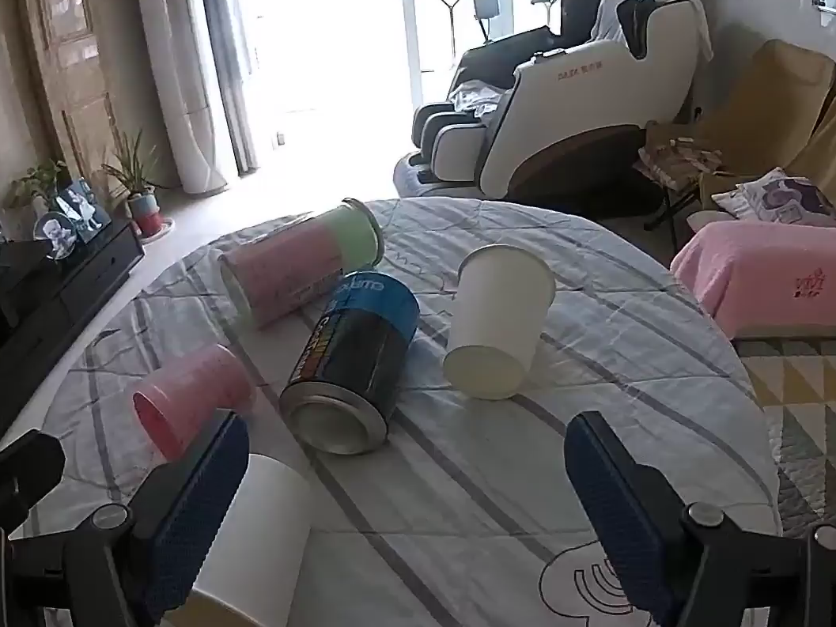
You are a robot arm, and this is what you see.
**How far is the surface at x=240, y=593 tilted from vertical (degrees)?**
37°.

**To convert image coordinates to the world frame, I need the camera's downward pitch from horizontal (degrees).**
37°.

